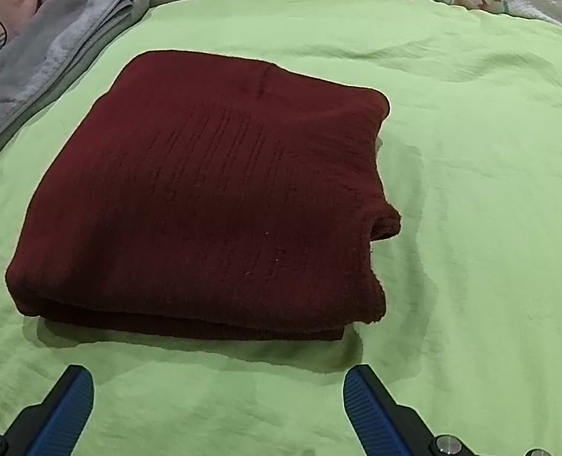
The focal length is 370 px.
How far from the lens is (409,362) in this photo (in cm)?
17.4

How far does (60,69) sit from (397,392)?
2.032 feet

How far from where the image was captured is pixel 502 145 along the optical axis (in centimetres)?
27.5

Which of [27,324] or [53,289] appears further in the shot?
[27,324]

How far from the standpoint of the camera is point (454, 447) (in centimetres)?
7.1

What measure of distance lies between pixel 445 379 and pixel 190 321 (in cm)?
14.4

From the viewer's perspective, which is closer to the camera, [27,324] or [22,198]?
[27,324]

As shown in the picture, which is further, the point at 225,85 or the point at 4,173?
the point at 4,173

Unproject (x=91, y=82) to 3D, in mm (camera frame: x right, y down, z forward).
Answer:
(-277, -233, 473)

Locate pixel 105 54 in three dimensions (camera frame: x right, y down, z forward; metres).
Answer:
(-0.277, -0.304, 0.514)

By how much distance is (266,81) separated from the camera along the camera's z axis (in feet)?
0.960

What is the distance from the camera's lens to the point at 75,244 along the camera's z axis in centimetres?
17.7

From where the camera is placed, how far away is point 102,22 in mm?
514

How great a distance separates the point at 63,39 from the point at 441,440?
712mm

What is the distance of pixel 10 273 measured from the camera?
0.585ft

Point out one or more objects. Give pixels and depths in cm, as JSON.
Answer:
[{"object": "green sheet", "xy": [518, 236], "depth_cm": 21.0}, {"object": "maroon ribbed sweater", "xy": [204, 201], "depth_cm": 18.9}]

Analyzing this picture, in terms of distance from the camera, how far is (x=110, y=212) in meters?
0.183

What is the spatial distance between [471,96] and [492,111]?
3.3 centimetres
